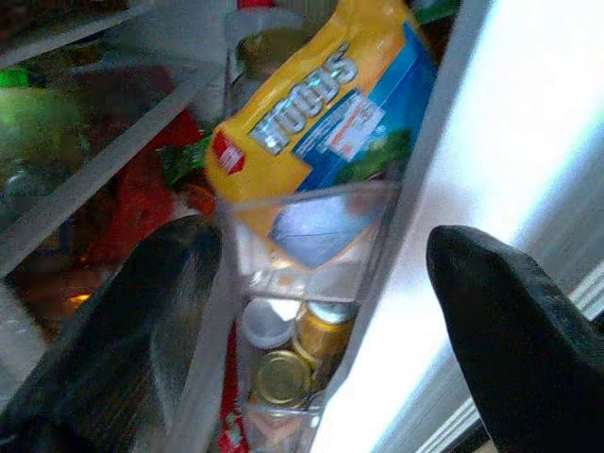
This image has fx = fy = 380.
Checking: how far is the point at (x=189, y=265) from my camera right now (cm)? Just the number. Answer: 7.3
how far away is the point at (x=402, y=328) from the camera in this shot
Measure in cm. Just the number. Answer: 17.2
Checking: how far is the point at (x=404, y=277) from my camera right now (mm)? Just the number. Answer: 137
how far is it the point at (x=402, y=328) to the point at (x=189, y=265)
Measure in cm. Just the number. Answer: 12.6
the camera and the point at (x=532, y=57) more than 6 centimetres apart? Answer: yes
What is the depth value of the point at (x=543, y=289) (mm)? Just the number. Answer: 66
